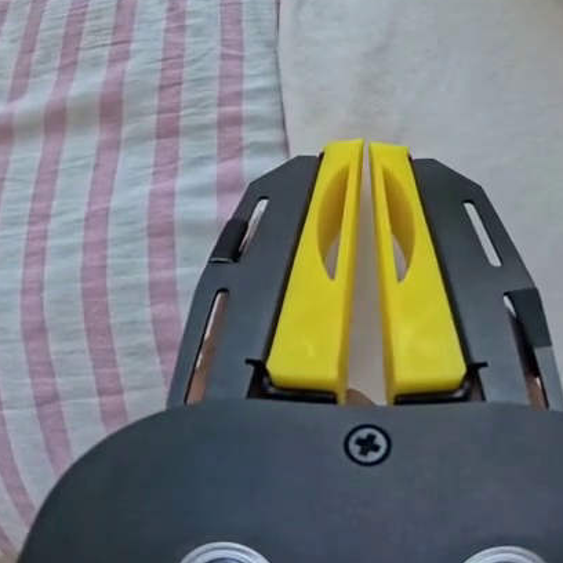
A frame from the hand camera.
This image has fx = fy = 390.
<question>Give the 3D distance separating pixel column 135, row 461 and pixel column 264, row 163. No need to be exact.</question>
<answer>around 23 cm</answer>
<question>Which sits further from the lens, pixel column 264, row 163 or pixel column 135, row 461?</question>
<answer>pixel column 264, row 163</answer>
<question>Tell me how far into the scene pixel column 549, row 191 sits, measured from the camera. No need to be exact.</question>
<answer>around 25 cm</answer>
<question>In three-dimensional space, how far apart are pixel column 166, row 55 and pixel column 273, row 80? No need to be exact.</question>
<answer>around 9 cm</answer>
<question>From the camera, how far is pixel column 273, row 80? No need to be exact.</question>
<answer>around 27 cm</answer>
